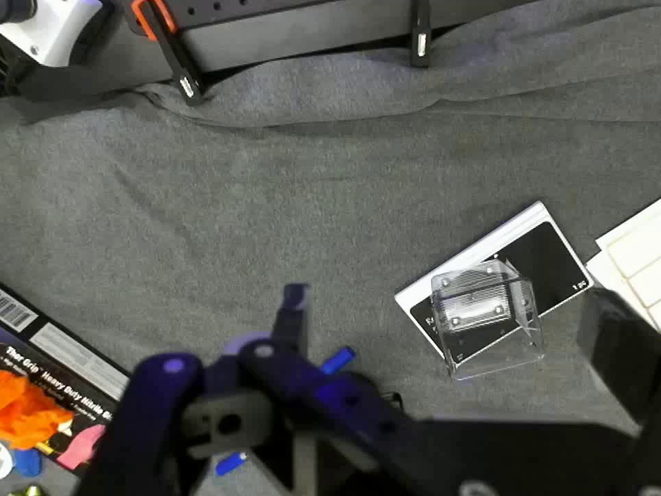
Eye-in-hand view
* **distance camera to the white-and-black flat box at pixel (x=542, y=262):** 0.559 metres
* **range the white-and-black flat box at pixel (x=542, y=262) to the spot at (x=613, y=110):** 0.174 metres
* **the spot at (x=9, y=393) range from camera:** 0.571 metres
